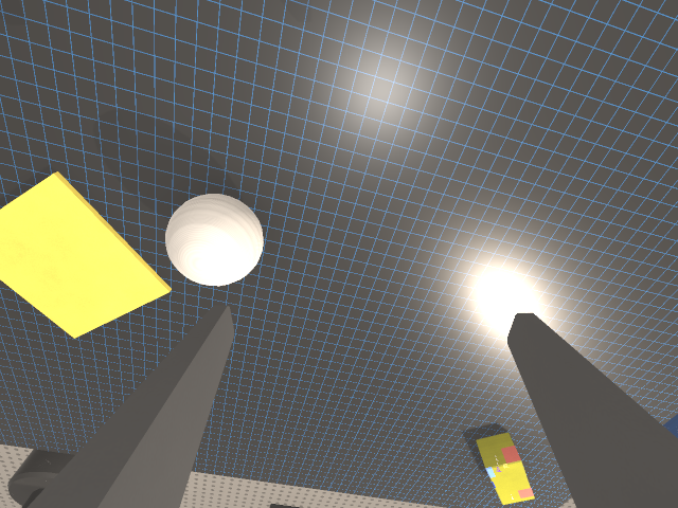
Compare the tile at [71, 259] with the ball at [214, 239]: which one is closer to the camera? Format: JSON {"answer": "ball"}
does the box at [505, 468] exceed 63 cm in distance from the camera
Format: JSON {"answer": false}
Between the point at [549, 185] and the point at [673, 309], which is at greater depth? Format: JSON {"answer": "point at [673, 309]"}
